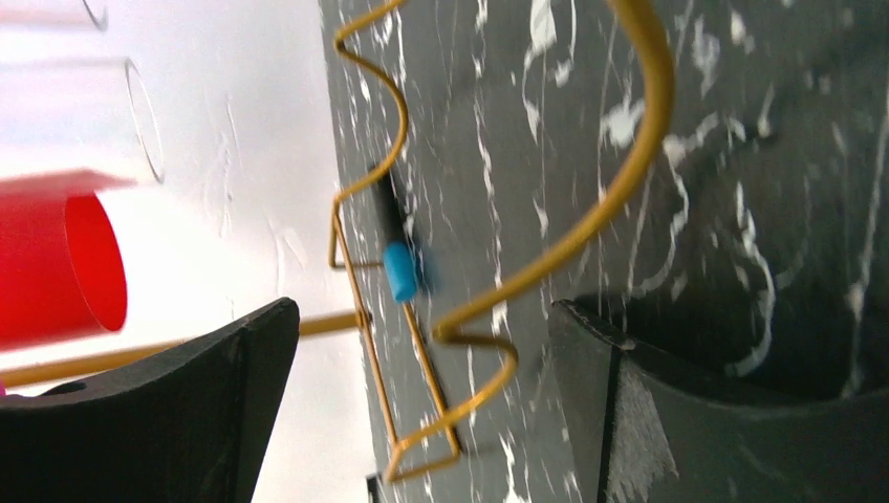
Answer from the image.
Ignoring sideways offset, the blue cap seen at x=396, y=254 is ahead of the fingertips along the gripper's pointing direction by 4.4 inches.
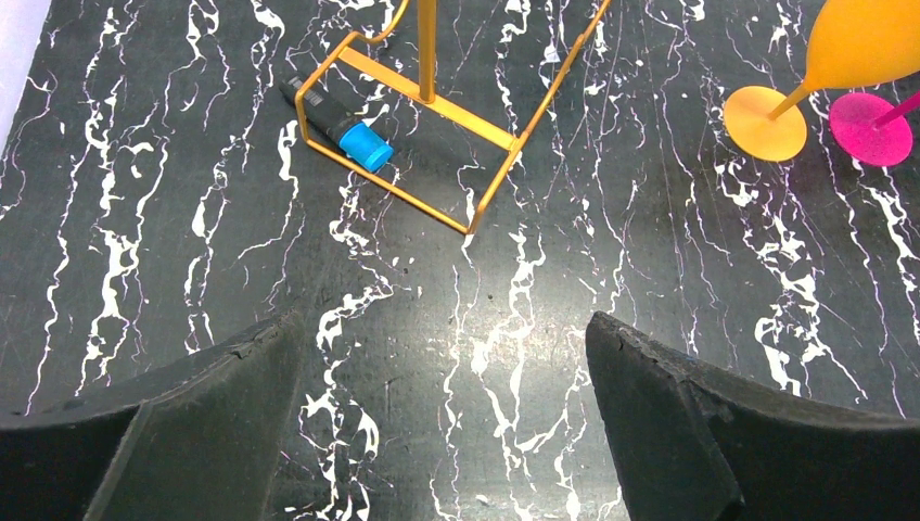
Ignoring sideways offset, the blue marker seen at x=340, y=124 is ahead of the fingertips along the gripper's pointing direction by 8.9 inches.
